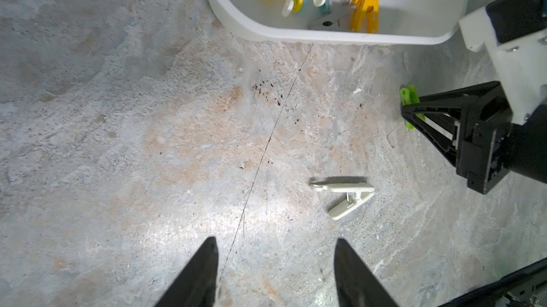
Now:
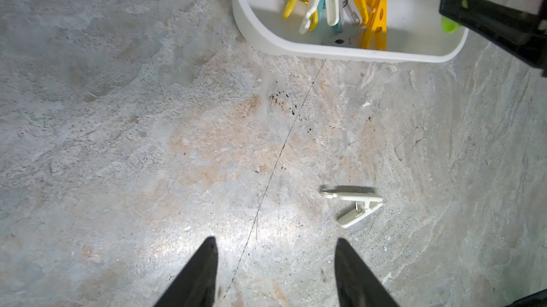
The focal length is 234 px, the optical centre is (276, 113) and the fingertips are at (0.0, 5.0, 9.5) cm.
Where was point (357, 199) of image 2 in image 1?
[348, 190]
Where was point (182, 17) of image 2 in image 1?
[148, 0]
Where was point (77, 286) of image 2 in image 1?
[51, 298]
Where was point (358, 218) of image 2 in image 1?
[350, 208]
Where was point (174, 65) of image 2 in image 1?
[143, 56]
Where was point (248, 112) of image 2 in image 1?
[230, 105]
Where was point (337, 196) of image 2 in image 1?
[327, 188]
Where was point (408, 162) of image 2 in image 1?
[401, 149]
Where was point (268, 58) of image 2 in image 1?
[249, 44]
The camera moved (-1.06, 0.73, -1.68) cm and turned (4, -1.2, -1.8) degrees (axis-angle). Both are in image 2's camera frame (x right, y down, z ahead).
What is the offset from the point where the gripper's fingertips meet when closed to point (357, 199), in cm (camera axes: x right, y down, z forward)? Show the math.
Match in image 1: (348, 190)
Lens distortion: small
Corrected for the turn = (348, 190) rotated by (-4, 1.2, 1.8) degrees = (353, 212)
Disparity in y = 212 - 199 = 13 px
Pixels from centre = 212 - 113 = 99 px
Depth = (focal length * move down - pixels from centre * move ahead) / disparity = (234 * 0.73 - 99 * (-1.68)) / 13 = (170.82 - (-166.32)) / 13 = 337.14 / 13 = 25.9 cm
Right of the camera ≈ 9.0 cm
Down from the camera ≈ 8.9 cm
From the fingertips = (right, down, depth) - fingertips = (9.0, 8.9, 25.9) - (0.0, 5.0, 9.5) = (9.0, 3.9, 16.4) cm
If I closed now, would that point be between the fingertips? no
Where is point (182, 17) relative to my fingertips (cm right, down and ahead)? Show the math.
Match in image 1: (148, 0)
Lens distortion: small
Corrected for the turn = (148, 0) rotated by (-4, 1.2, 1.8) degrees = (161, 17)
Disparity in x = 161 - 182 = -21 px
Pixels from centre = 161 - 276 = -115 px
Depth = (focal length * move right - pixels from centre * move ahead) / disparity = (234 * (-1.06) - (-115) * (-1.68)) / (-21) = (-248.04 - 193.2) / (-21) = -441.24 / (-21) = 21.0 cm
Right of the camera ≈ -8.4 cm
Down from the camera ≈ -8.1 cm
From the fingertips = (right, down, depth) - fingertips = (-8.4, -8.1, 21.0) - (0.0, 5.0, 9.5) = (-8.4, -13.1, 11.5) cm
If I closed now, would that point be between the fingertips? no
